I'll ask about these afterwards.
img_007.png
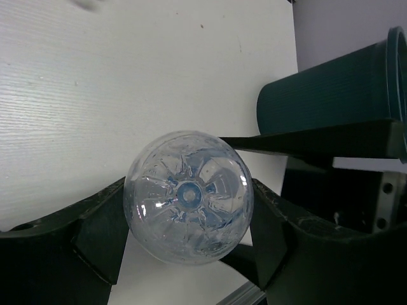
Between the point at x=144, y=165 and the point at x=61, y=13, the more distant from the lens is the point at x=61, y=13.
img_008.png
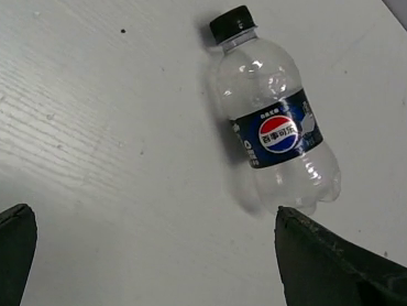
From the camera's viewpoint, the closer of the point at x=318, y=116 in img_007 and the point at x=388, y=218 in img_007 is the point at x=388, y=218 in img_007.
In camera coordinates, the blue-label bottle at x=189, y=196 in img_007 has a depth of 12.3 cm.
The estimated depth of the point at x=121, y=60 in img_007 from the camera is 31.9 cm.
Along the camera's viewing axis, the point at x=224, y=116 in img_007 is 46.1 cm out.
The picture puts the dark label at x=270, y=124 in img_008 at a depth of 30.1 cm.
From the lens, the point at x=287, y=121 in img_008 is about 30.0 cm away.
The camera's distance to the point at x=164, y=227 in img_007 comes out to 12.0 cm.
